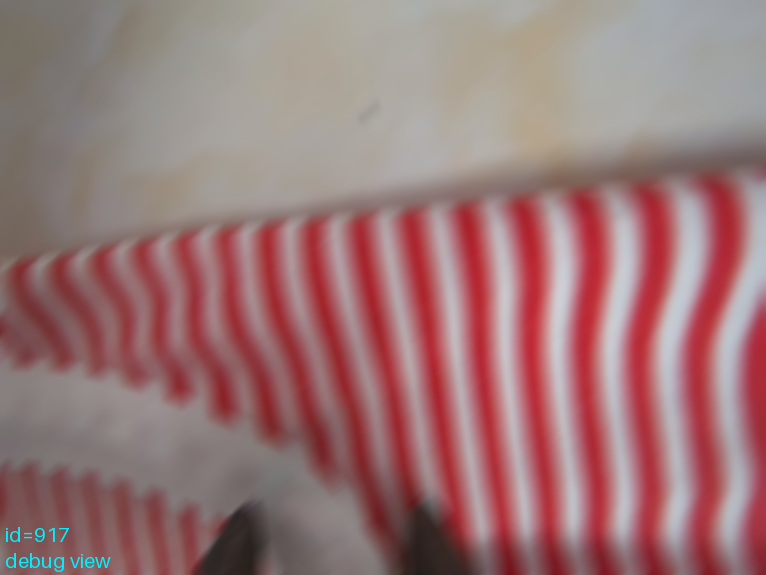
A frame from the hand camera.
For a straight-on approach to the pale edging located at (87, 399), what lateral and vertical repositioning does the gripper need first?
Left 56 mm, then up 23 mm

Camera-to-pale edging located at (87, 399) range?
Approx. 100 mm

